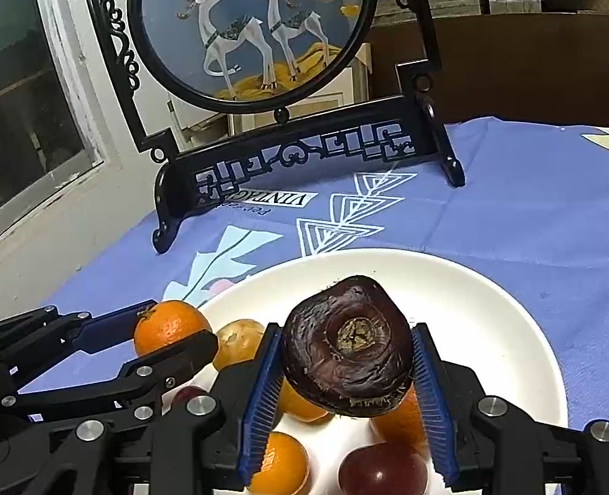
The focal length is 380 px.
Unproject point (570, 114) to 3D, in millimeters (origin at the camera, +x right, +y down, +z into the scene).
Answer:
(722, -368, 823)

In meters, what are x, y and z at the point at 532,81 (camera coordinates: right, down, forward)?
(0.620, -0.462, 0.850)

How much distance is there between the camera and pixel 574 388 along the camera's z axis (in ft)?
0.556

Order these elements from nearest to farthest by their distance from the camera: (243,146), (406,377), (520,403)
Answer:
(406,377) → (520,403) → (243,146)

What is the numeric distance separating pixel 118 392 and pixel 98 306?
33.2 centimetres

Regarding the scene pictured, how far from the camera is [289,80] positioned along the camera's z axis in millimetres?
425

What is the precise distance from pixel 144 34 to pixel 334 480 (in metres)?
0.500

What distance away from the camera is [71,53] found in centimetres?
104.9

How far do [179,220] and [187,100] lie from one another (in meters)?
0.165

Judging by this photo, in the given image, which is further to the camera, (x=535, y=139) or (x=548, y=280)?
(x=535, y=139)

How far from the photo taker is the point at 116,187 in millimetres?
1284

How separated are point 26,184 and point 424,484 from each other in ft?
4.744

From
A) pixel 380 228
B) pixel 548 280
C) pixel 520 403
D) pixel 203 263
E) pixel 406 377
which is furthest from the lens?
pixel 203 263

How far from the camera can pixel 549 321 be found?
215 mm

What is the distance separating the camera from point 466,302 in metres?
0.228

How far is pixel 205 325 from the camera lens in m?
0.196

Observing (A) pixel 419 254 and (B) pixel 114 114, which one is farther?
(B) pixel 114 114

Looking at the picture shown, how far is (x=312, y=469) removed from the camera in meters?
0.185

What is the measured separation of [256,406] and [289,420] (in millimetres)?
151

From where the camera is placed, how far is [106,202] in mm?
1267

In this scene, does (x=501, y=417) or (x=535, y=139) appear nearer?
(x=501, y=417)

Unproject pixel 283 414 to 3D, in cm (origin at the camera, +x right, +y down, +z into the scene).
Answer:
(-1.5, 10.3, 22.1)

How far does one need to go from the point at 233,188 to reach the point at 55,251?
3.284 ft
